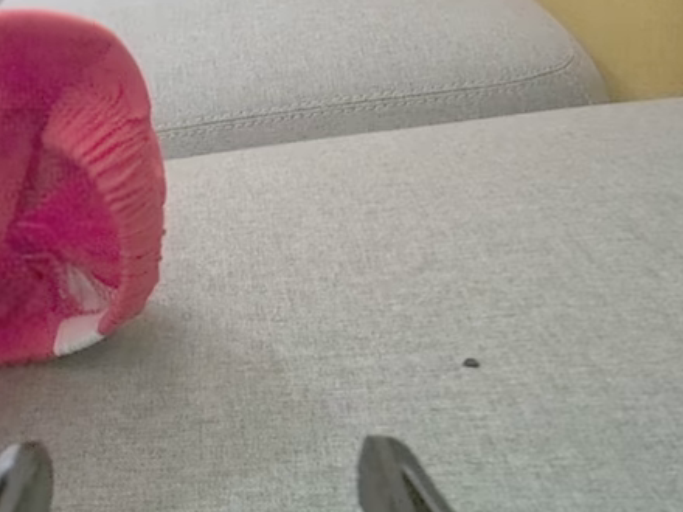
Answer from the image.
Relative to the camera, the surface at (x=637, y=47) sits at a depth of 0.615 m.
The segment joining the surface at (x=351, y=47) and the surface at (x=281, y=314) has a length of 0.381 m.
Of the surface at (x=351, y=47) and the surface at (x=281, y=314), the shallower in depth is the surface at (x=281, y=314).
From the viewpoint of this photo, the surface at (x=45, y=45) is 0.176 m away.
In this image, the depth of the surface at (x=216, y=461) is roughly 0.180 m.
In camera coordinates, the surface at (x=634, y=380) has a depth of 0.206 m.
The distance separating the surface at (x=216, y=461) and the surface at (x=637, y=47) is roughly 0.528 m.
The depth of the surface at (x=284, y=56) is 0.573 m.
